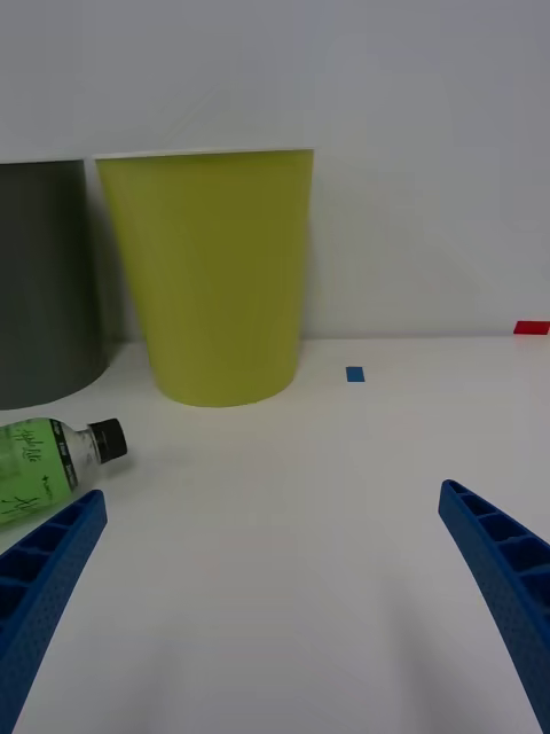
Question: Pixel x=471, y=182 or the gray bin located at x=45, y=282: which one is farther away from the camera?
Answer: pixel x=471, y=182

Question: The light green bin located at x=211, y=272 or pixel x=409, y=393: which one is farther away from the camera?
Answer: pixel x=409, y=393

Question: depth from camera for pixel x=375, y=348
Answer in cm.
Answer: 56.7

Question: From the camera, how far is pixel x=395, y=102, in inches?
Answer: 18.1

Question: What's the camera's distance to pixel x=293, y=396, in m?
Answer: 0.463

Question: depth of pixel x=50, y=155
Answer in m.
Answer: 0.492

